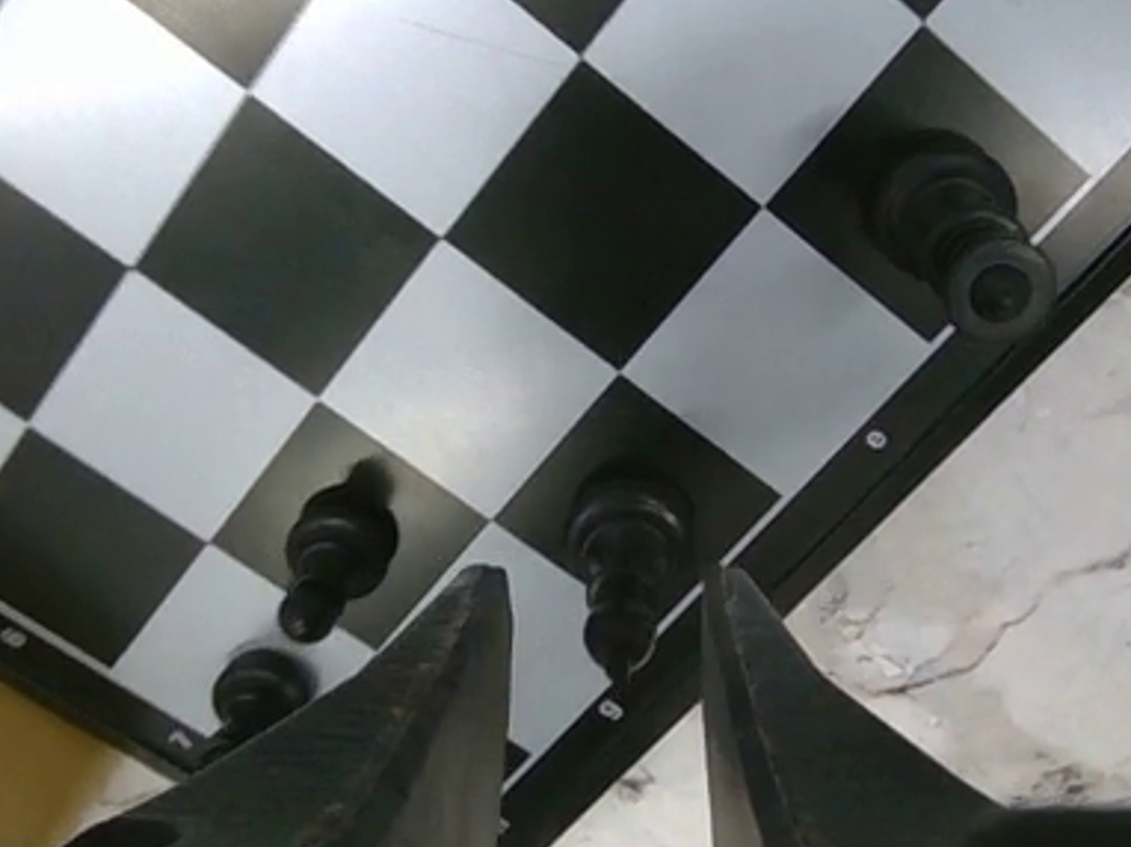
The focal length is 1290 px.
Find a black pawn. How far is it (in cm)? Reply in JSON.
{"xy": [632, 510], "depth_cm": 19.0}
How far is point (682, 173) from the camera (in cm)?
17.4
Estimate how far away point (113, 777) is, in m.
0.23
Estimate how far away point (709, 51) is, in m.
0.17
